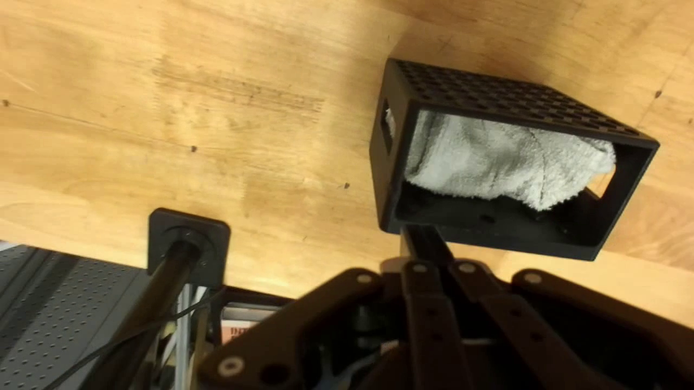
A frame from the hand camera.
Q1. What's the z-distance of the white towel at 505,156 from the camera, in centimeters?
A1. Around 25.9 cm.

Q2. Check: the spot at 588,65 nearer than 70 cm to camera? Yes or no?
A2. Yes.

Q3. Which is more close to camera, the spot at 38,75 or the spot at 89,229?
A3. The spot at 38,75.

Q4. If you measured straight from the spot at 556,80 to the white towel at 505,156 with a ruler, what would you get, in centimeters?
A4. Around 11.3 cm.

